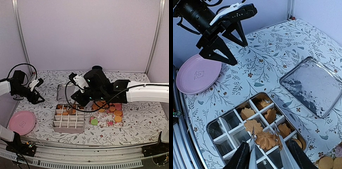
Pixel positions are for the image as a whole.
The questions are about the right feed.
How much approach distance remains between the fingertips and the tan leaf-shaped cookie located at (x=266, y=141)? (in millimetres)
approx. 96 millimetres
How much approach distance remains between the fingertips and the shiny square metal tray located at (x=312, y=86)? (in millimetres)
approx. 270 millimetres
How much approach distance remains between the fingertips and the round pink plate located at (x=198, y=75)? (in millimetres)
approx. 325 millimetres
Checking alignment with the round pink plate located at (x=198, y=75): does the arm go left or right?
left
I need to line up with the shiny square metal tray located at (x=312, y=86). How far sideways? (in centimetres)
right 14.6 centimetres
